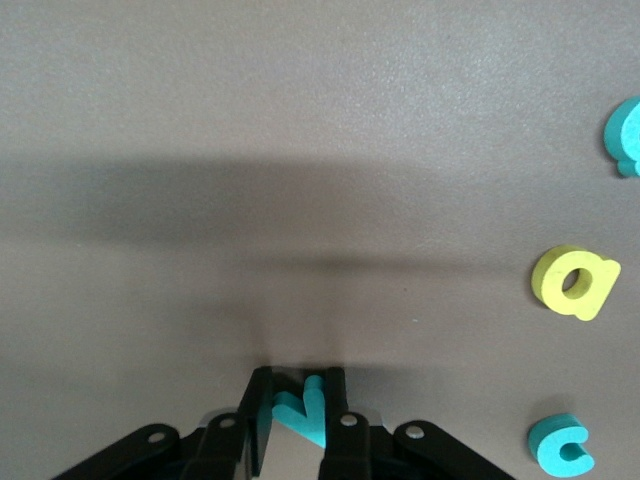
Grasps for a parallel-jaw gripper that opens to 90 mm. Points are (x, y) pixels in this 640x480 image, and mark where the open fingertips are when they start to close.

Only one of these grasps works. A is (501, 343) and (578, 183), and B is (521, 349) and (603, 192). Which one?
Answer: B

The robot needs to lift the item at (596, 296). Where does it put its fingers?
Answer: [[509, 260], [627, 295]]

